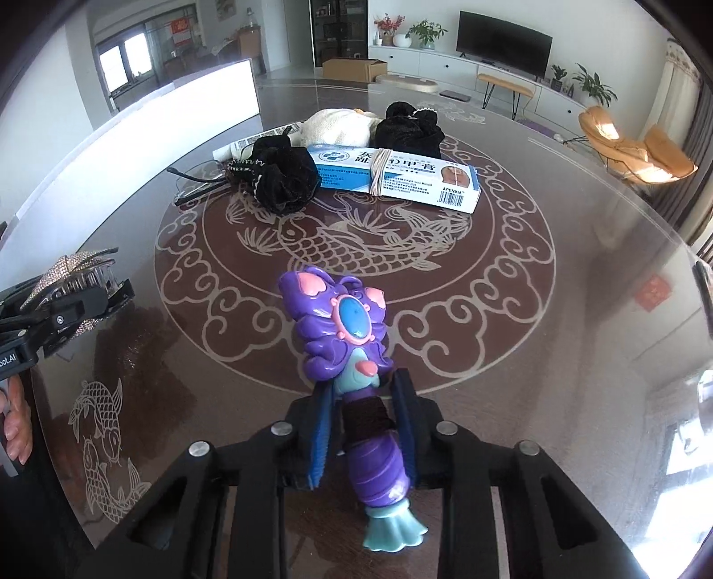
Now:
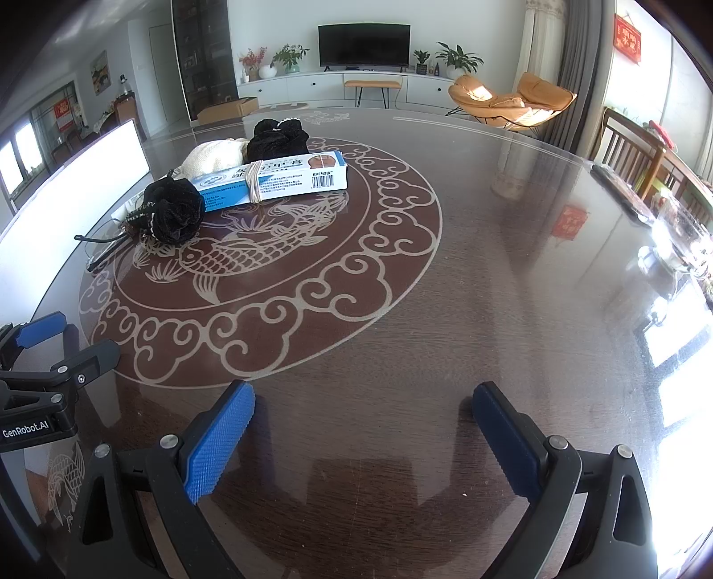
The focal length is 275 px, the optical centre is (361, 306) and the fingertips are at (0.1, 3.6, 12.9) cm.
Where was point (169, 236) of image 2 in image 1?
[273, 205]
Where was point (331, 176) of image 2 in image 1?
[461, 196]
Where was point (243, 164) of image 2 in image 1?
[369, 147]
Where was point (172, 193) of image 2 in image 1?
[287, 160]
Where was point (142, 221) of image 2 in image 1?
[246, 175]
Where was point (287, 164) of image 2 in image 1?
[418, 165]
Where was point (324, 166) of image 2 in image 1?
[457, 184]
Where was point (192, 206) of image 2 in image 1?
[307, 184]
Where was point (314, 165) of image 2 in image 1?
[447, 179]
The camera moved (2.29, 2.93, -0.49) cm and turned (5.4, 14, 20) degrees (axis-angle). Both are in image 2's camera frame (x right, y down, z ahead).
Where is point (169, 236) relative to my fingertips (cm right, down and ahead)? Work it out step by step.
Same point in image 1: (273, 205)
Lens distortion: too large to triangulate
Depth ≈ 16.0 cm
Right of the camera ≈ -13.9 cm
Down from the camera ≈ -5.1 cm
Offset = (right, down, depth) − fingertips = (-13.9, -5.1, 16.0) − (0.1, 3.6, 12.9) = (-14.0, -8.7, 3.1) cm
Would closing now pinch that exact spot? no
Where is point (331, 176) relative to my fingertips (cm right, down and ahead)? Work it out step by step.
Same point in image 1: (461, 196)
Lens distortion: large, but it has little effect on this depth
With the camera's turn undone = (461, 196) rotated by (-5.4, -14, -20) degrees = (354, 214)
Shift in y = 214 − 176 = 38 px
Pixels from centre = 214 − 306 = -92 px
Depth = (focal length × move down − pixels from centre × move ahead) ÷ shift = (275 × 2.93 − (-92) × (-0.49)) ÷ 38 = (805.75 − 45.08) ÷ 38 = 760.67 ÷ 38 = 20.0 cm
Right of the camera ≈ -2.4 cm
Down from the camera ≈ -10.4 cm
Offset = (right, down, depth) − fingertips = (-2.4, -10.4, 20.0) − (0.1, 3.6, 12.9) = (-2.5, -14.0, 7.1) cm
Would closing now pinch that exact spot? no
